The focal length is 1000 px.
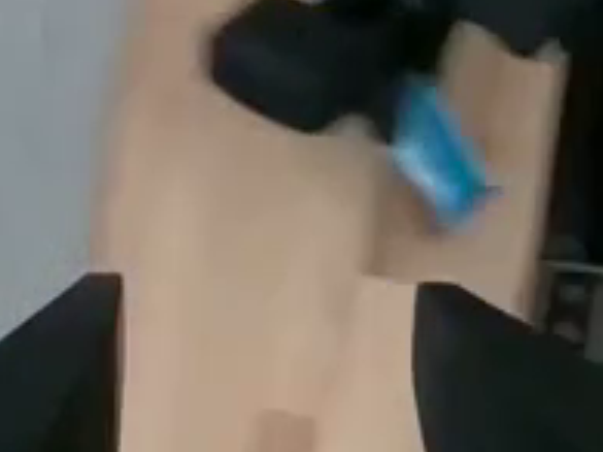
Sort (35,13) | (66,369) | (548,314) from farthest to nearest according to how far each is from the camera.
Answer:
(548,314) > (35,13) > (66,369)

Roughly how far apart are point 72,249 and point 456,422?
344 mm

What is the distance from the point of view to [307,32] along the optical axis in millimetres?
377

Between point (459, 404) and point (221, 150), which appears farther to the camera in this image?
point (221, 150)

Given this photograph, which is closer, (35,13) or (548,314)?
(35,13)

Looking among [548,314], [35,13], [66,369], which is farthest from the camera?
[548,314]

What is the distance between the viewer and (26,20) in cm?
41.6

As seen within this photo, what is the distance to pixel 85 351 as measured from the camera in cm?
8.5

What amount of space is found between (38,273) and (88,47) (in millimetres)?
100

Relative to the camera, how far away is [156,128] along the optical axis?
17.33 inches

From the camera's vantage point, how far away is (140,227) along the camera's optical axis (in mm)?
436

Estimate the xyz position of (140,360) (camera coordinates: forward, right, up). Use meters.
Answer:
(0.434, -0.071, -0.058)

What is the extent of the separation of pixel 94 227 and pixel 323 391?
0.433ft

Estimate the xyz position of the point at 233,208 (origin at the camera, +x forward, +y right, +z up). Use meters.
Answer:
(0.456, -0.032, 0.008)

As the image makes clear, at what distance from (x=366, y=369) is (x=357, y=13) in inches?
6.98

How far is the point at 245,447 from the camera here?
454mm

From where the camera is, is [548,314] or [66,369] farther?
[548,314]

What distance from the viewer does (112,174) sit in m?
0.431

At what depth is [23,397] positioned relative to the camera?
76mm

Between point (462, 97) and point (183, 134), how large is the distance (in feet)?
0.499

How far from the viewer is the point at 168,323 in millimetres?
440

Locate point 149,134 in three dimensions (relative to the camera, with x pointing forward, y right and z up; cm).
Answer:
(43.9, -6.8, 4.1)

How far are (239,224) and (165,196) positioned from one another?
37mm
